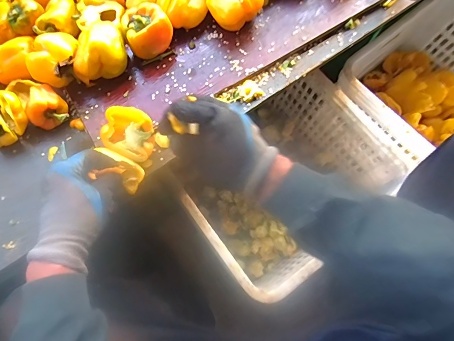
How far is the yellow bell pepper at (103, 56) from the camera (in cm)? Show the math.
Edge pixels: (96, 20), (96, 79)
True span ~ 9.4 cm
Span in the image = 79 - 20 = 59 px
Focal length ~ 340 px
Depth = focal length * true span / span in the image = 340 * 9.4 / 59 = 54.2 cm
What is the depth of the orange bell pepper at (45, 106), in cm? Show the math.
Edge pixels: (46, 84), (47, 130)
True span ~ 7.0 cm
Span in the image = sqrt((47 - 46)**2 + (130 - 84)**2) = 46 px
Depth = focal length * true span / span in the image = 340 * 7.0 / 46 = 51.7 cm
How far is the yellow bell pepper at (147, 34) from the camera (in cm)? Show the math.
Edge pixels: (137, 5), (159, 55)
True span ~ 9.1 cm
Span in the image = sqrt((159 - 137)**2 + (55 - 5)**2) = 55 px
Depth = focal length * true span / span in the image = 340 * 9.1 / 55 = 56.3 cm
